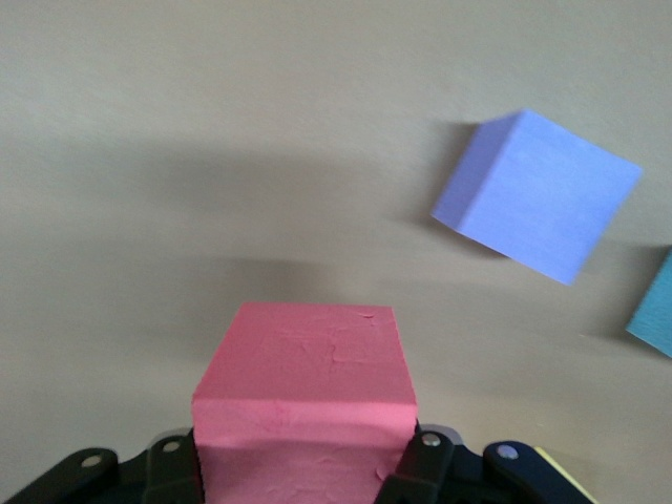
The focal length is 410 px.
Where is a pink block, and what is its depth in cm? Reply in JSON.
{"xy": [305, 410], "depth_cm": 10.4}
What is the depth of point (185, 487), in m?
0.088
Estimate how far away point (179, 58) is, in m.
0.227
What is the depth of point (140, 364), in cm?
26.8
